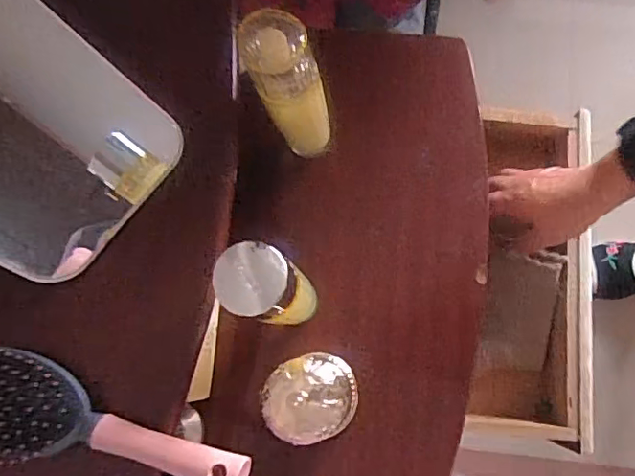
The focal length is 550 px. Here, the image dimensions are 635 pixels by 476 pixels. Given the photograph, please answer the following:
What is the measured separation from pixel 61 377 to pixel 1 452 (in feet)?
0.171

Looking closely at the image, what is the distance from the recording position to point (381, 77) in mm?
516

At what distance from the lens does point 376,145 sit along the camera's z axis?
0.502m

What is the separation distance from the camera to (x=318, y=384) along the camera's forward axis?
385 millimetres

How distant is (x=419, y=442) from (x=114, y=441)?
0.231 meters

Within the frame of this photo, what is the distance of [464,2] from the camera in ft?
6.903

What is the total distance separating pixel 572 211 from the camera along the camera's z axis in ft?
1.504

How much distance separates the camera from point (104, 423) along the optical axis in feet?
1.220

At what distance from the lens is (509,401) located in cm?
53.5

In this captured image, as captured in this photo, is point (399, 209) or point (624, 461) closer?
point (399, 209)

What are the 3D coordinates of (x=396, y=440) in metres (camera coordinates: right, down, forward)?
(0.068, 0.168, 0.449)

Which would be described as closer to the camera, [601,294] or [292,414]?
[292,414]

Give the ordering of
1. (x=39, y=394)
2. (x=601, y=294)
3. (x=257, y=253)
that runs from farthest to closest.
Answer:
1. (x=601, y=294)
2. (x=39, y=394)
3. (x=257, y=253)

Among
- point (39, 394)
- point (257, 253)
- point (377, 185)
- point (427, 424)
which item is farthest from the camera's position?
point (377, 185)

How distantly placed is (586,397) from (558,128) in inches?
10.47

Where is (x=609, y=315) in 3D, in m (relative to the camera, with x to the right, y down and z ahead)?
(0.539, 0.143, 0.949)

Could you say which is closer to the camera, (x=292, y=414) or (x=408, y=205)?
(x=292, y=414)

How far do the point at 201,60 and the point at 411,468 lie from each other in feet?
1.332

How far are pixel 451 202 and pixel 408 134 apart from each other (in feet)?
0.249

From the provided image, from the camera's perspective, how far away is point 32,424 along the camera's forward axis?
361 millimetres

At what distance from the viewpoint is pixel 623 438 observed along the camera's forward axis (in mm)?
979

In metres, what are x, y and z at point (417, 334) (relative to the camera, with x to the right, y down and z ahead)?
(0.089, 0.085, 0.471)

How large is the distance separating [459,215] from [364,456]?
0.726ft
